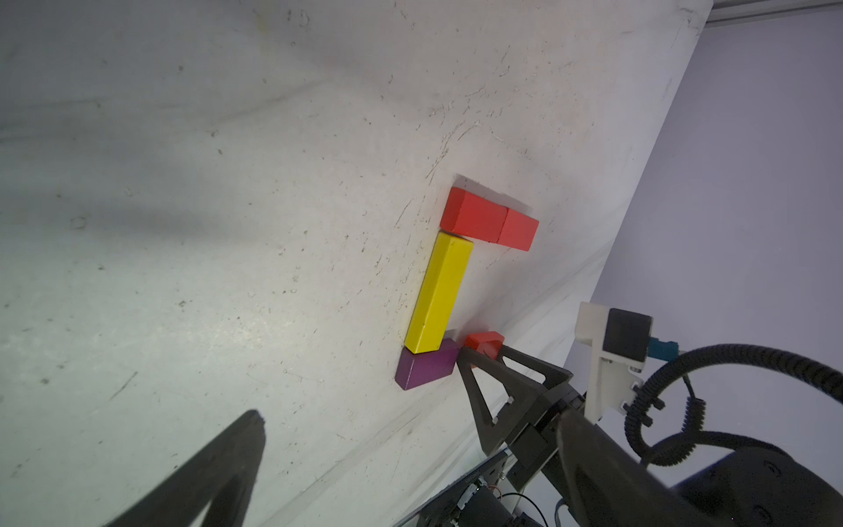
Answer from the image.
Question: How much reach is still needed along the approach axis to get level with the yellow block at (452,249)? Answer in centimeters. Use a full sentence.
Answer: The forward distance from the fingertips along the gripper's axis to the yellow block at (452,249) is 13.3 cm.

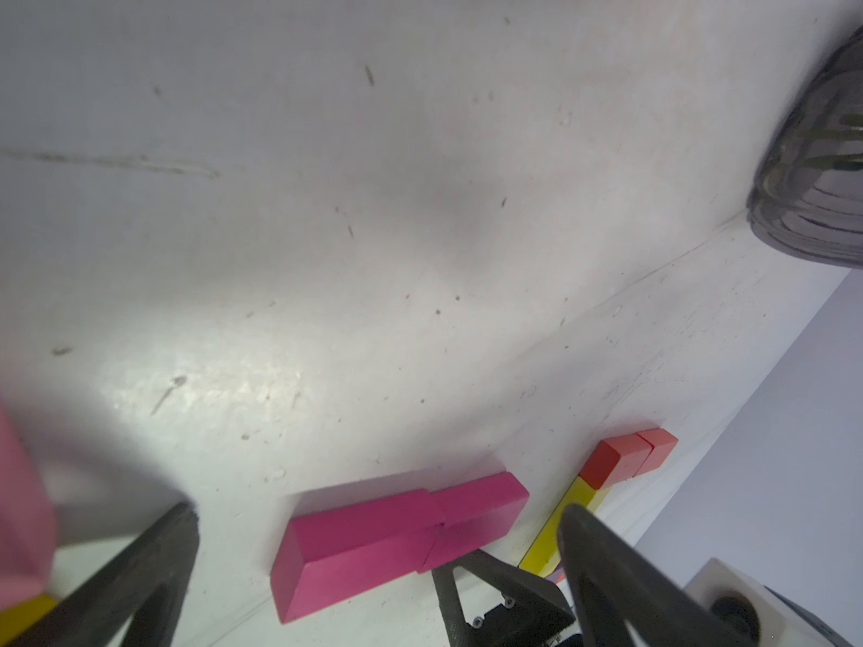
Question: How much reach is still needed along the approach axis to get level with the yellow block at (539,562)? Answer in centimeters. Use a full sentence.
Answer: The forward distance from the fingertips along the gripper's axis to the yellow block at (539,562) is 10.2 cm.

